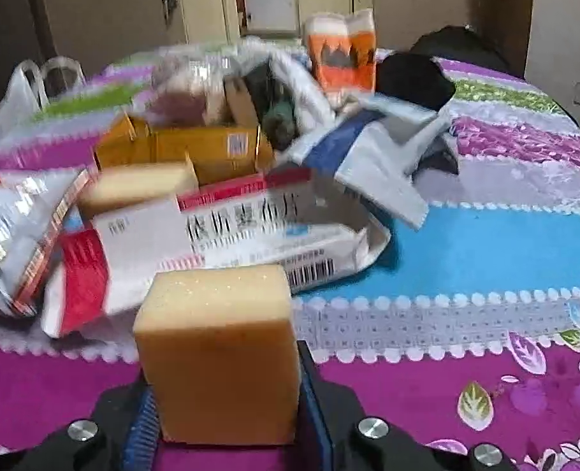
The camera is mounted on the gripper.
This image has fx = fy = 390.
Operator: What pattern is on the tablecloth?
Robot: It has colourful stripes with leaf and butterfly-like prints and dotted borders.
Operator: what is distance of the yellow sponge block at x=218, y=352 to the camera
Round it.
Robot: 3 in
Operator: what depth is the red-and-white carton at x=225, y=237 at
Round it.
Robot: 7 in
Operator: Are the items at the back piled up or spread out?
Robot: They are piled up together in a cluttered heap.
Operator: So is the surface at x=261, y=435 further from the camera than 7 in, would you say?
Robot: no
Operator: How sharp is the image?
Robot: Somewhat soft and blurry
